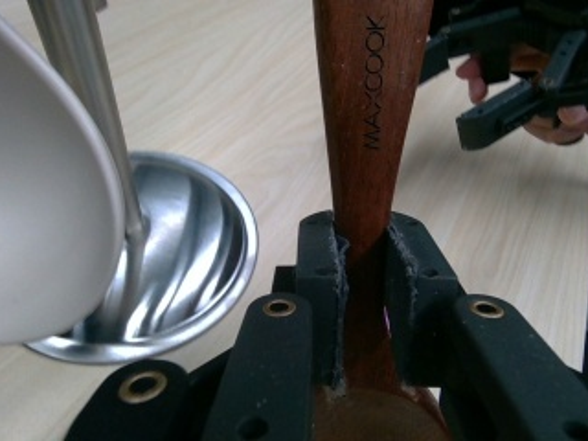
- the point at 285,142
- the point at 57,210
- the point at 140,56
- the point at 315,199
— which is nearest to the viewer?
the point at 57,210

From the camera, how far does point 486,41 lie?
246 millimetres

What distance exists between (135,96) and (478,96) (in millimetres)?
266

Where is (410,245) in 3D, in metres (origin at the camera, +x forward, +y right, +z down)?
(0.085, 0.025, 0.005)

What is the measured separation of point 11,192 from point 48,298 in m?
0.03

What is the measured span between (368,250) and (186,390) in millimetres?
52

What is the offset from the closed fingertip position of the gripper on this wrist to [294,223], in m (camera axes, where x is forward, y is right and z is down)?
(0.161, -0.017, -0.006)

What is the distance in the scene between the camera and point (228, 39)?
40.7cm

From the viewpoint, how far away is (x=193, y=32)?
0.41 m

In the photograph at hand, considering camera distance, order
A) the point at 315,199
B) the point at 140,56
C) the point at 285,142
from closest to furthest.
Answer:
the point at 315,199 → the point at 285,142 → the point at 140,56

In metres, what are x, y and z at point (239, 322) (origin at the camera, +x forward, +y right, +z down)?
(0.224, -0.030, 0.057)

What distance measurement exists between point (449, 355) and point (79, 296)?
0.314ft

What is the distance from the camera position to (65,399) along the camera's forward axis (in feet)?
0.62

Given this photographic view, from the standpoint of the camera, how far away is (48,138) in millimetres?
105

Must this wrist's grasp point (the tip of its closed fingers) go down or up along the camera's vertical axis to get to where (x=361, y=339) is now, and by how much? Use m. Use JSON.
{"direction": "down", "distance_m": 0.022}

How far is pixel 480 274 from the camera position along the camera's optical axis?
26.8 centimetres

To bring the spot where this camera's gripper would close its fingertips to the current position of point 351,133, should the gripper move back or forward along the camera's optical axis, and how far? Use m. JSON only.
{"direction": "back", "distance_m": 0.027}

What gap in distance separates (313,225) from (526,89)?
168 millimetres

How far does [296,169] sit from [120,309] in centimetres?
15.6

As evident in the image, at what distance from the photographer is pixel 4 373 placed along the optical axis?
7.63 inches

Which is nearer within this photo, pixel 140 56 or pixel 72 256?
pixel 72 256

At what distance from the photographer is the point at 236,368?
0.187ft

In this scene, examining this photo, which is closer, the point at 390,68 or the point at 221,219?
the point at 390,68

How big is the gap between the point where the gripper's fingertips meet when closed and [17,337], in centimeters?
9.8

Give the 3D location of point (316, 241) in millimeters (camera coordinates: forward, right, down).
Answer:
(89, 5, 5)

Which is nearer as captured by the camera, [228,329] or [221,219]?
[228,329]

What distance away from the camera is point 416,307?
75mm
